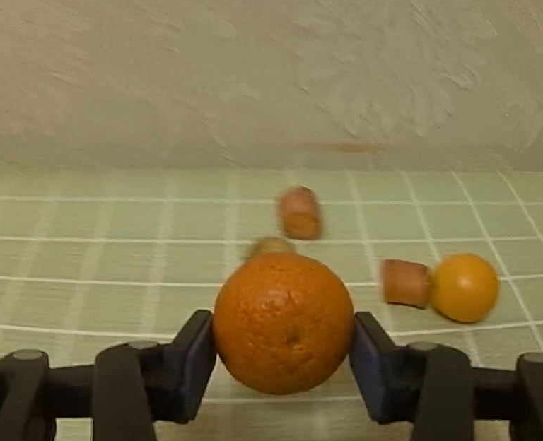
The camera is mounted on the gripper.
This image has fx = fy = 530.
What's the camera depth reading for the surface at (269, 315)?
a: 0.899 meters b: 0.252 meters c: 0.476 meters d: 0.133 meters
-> d
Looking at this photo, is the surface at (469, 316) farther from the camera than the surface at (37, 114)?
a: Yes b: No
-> b
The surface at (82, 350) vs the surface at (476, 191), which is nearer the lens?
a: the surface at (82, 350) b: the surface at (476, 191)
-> a
